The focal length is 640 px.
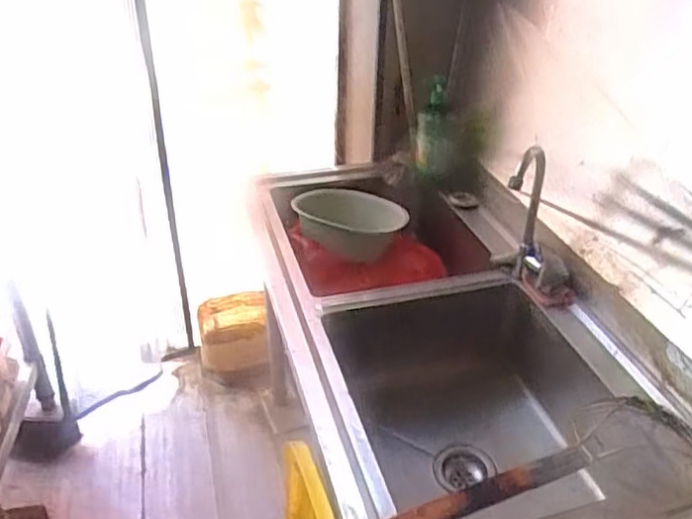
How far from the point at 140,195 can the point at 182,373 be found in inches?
23.49

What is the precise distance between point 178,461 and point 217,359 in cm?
34.9

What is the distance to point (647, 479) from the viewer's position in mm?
825

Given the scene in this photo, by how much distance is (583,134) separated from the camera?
5.243 feet

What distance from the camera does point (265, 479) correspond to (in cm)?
174.1

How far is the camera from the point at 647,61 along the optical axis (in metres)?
1.430

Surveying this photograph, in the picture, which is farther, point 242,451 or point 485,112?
point 242,451

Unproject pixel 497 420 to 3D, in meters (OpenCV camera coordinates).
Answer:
(0.295, 0.313, 1.228)

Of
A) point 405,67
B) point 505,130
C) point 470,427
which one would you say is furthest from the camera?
point 405,67

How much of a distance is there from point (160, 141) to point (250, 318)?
2.064ft

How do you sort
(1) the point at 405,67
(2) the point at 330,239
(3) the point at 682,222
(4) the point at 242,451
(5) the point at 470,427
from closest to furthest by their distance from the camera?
(3) the point at 682,222 < (5) the point at 470,427 < (2) the point at 330,239 < (4) the point at 242,451 < (1) the point at 405,67

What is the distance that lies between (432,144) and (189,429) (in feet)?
3.504

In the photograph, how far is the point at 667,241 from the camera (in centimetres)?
105.9

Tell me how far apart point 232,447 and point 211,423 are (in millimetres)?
132

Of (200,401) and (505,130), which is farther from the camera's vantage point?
(200,401)

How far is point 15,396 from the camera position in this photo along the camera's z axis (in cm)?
165.1

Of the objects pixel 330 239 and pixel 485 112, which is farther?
pixel 485 112

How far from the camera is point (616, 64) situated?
143.3 cm

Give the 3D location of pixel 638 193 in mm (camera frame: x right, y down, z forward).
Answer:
(532, -120, 1132)

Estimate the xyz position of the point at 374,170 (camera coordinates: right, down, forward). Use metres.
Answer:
(0.079, -0.240, 1.746)

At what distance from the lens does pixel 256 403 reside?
2018mm

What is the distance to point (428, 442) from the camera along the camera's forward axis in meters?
1.240

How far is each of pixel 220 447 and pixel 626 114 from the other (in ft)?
4.673
